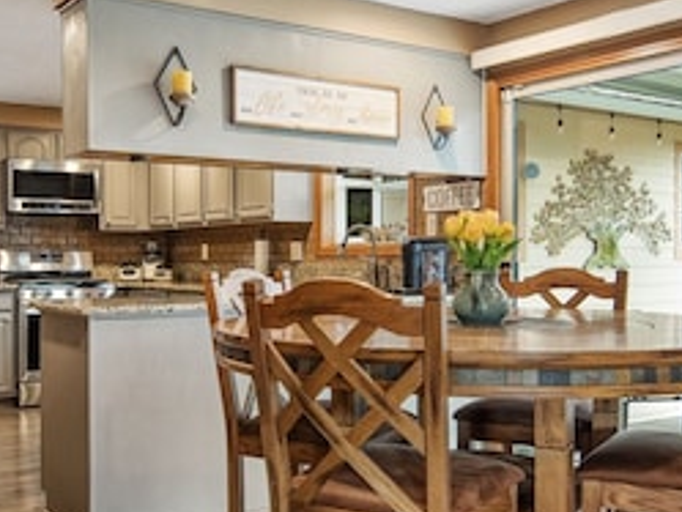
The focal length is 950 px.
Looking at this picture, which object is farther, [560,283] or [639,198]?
[639,198]

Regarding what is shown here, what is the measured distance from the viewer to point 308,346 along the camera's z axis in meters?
2.16

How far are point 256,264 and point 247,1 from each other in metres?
2.71

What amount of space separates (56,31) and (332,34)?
166cm

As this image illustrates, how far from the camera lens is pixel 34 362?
7303 mm

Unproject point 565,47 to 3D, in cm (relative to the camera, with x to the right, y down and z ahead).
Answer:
(105, -97, 453)

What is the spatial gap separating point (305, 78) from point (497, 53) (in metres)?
1.07

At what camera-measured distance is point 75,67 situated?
3.85 m

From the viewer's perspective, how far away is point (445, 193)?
438 centimetres

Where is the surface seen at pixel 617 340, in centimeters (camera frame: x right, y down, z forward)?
(66, 21, 227)

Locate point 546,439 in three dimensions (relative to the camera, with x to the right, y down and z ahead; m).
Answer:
(0.48, 0.43, 2.21)

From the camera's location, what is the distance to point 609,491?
7.14 ft

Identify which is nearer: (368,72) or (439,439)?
(439,439)

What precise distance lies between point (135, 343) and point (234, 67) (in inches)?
50.5

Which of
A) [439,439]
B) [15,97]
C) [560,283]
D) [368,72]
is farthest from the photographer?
[15,97]

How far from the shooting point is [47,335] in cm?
410

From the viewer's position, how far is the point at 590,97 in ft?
17.0

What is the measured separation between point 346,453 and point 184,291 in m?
5.07

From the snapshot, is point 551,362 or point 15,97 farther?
point 15,97

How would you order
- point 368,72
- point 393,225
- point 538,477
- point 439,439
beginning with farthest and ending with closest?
point 393,225 → point 368,72 → point 538,477 → point 439,439

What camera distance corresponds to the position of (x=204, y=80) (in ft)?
13.4

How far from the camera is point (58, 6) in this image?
13.1 feet

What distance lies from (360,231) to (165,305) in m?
1.92
